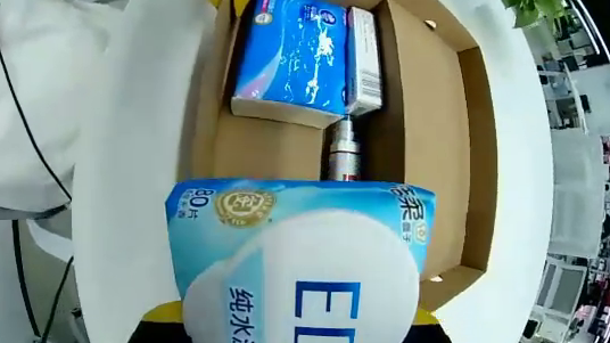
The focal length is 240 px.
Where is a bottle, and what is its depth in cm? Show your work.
Pixel: (345, 146)
Endpoints: (330, 148), (359, 148)
Apparent size = 359 - 330 = 29 px
Physical size ~ 2.8 cm
Distance from the camera = focal length * physical size / apparent size = 240 * 2.8 / 29 = 23.2 cm
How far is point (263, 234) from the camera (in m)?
0.063
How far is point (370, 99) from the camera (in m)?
0.186
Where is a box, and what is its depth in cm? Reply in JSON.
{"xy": [291, 71], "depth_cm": 18.2}
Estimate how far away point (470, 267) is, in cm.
21.3
